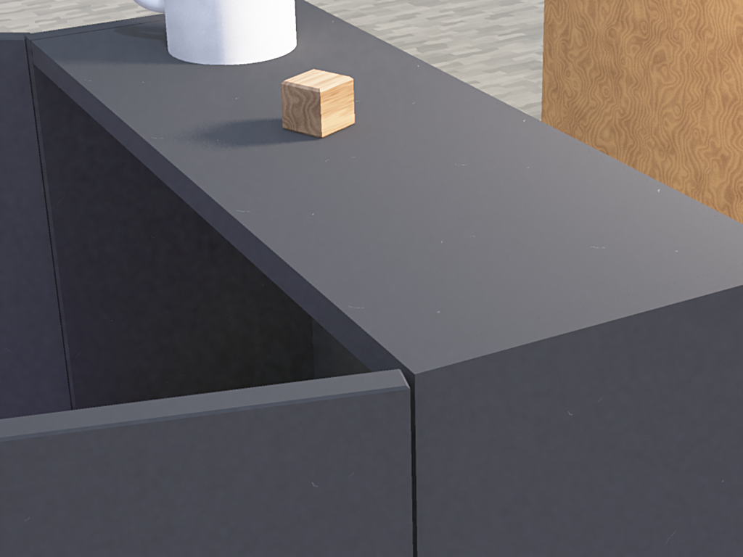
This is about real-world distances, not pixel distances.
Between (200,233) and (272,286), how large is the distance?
72 mm

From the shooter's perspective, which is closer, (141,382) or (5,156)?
(5,156)

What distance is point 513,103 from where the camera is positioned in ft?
12.25

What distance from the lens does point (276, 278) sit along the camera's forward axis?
2.028 ft

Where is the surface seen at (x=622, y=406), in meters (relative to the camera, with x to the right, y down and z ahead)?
(0.095, 0.049, 0.568)

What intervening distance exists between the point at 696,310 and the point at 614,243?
0.191 ft

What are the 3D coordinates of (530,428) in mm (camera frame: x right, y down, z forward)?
(59, 55, 551)

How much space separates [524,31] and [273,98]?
360.8 cm

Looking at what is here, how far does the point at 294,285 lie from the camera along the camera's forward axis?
23.68 inches

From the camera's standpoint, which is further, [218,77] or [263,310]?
[263,310]

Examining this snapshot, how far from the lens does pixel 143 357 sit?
1.03 meters

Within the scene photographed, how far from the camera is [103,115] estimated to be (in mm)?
801

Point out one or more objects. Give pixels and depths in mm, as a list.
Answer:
- block (317, 103): 730 mm

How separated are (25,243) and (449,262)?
1.493 ft

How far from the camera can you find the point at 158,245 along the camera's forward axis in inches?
39.47

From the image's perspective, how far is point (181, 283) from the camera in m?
1.02

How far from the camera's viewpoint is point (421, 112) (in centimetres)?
77.0

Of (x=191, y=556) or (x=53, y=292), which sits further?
(x=53, y=292)
